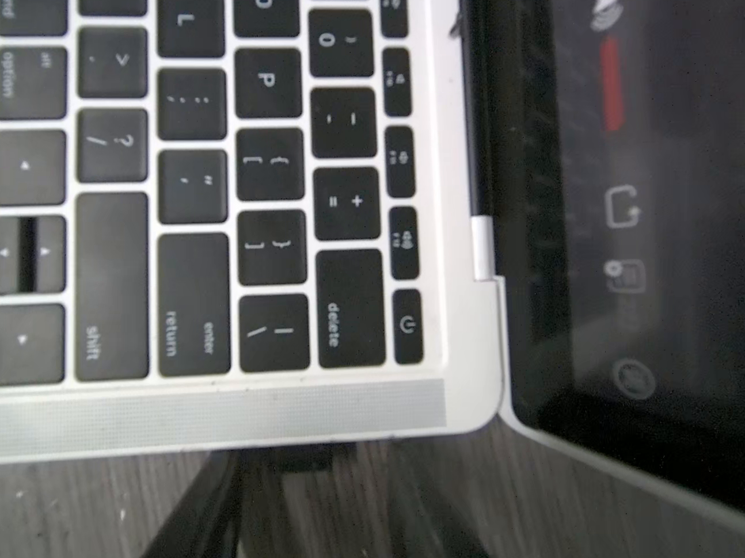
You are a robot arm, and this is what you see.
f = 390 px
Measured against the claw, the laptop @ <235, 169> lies left.
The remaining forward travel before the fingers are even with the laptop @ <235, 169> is 2.3 cm.
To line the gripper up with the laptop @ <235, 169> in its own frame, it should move 2.0 cm left and 6.1 cm up.
